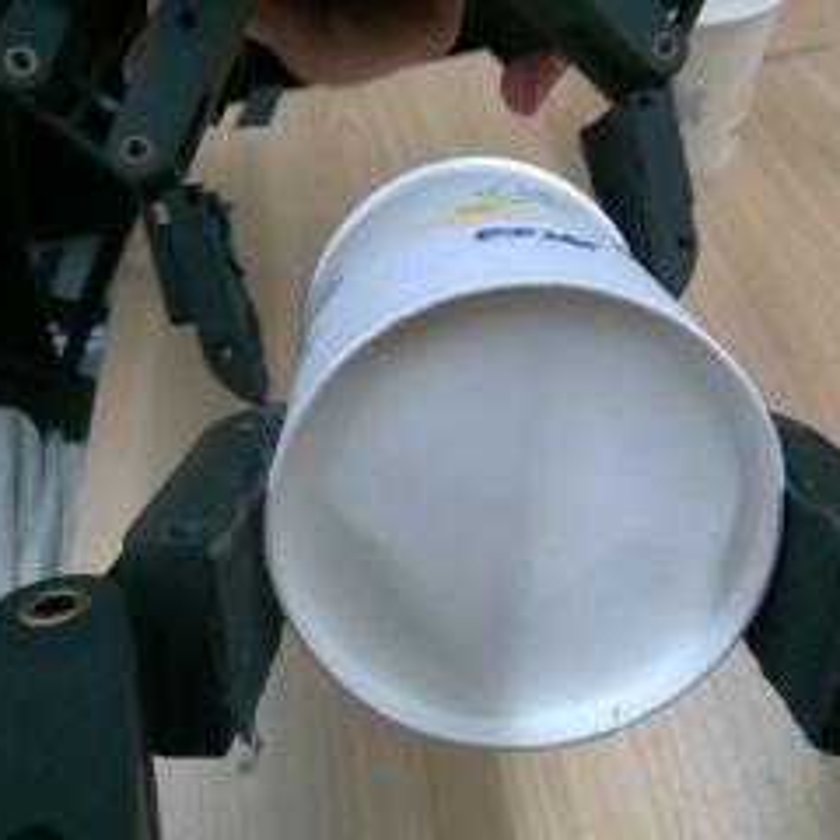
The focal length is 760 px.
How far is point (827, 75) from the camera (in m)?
0.401
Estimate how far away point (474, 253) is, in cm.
7.6
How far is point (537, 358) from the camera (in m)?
0.071
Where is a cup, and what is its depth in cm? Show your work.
Pixel: (526, 481)
Edges: (304, 639), (681, 309)
Span in pixels = √((681 − 304)² + (639 − 309)²) = 501 px
Real span ≈ 5.0 cm
Depth = focal length × real span ÷ span in pixels = 760 × 5.0 ÷ 501 = 7.6 cm
